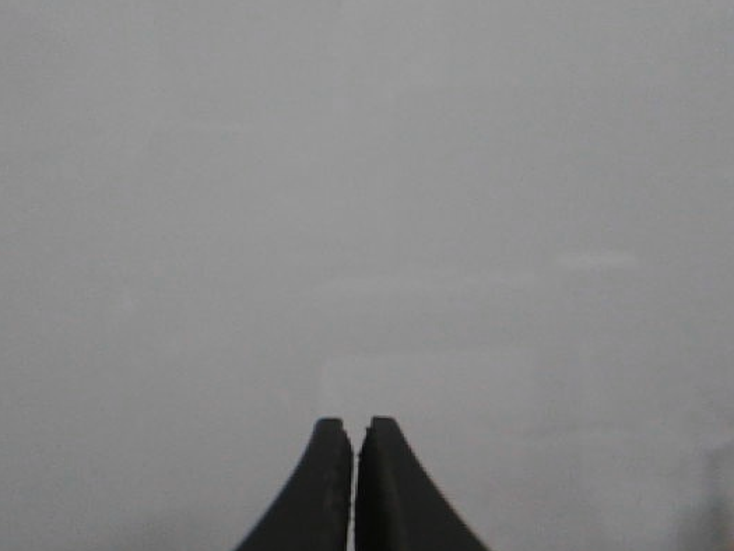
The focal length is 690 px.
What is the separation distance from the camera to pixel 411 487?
3.54 inches

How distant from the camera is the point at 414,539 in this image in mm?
78

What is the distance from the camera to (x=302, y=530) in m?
0.079

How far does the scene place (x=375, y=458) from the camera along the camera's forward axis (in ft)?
0.322

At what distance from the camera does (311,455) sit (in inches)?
3.77
